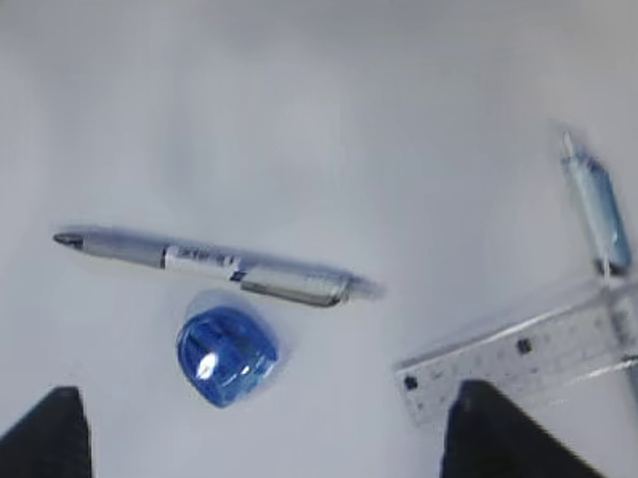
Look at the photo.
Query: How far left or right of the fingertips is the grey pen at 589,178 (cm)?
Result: 13.5 cm to the right to line up with the grey pen at 589,178.
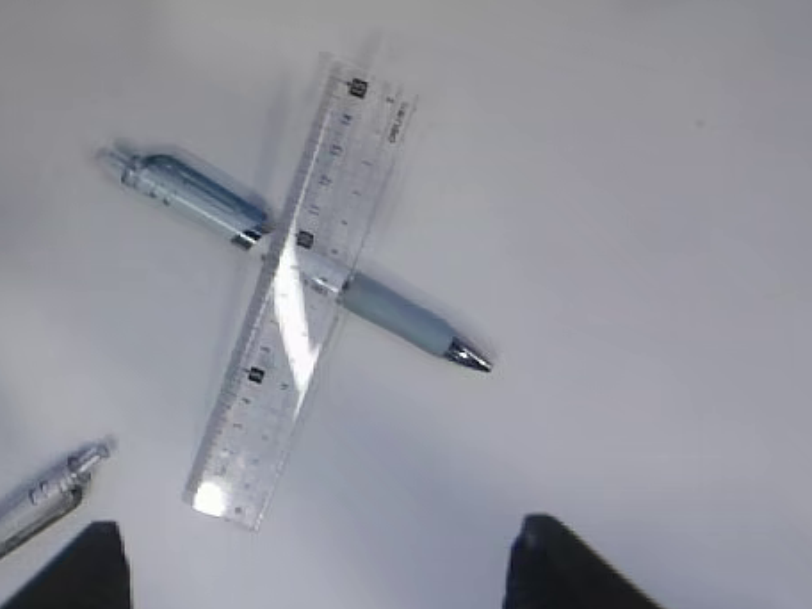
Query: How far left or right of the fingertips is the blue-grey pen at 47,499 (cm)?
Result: 9.2 cm to the left to line up with the blue-grey pen at 47,499.
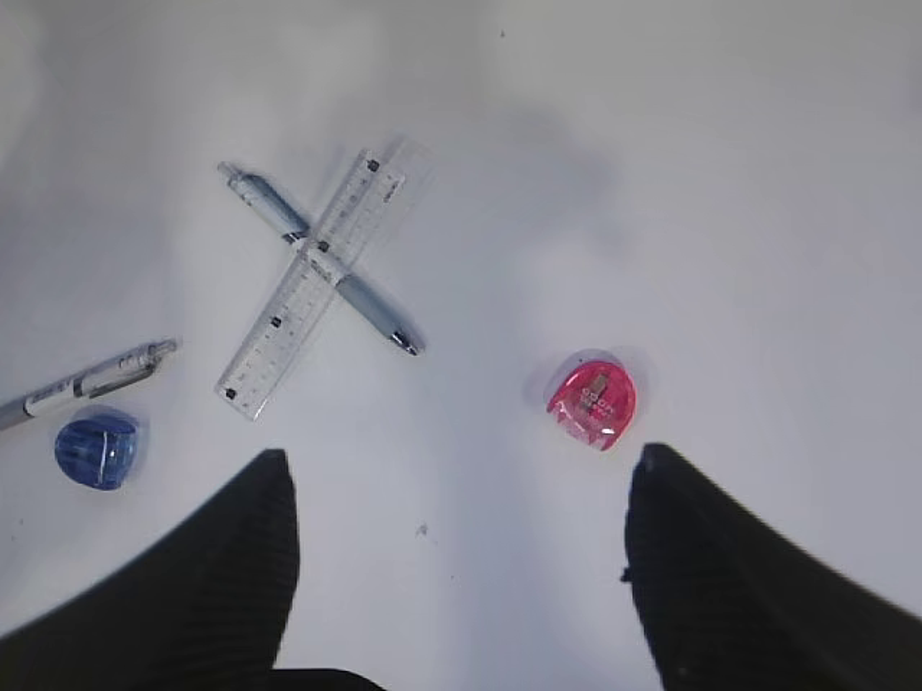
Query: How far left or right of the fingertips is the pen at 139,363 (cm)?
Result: 17.2 cm to the left to line up with the pen at 139,363.
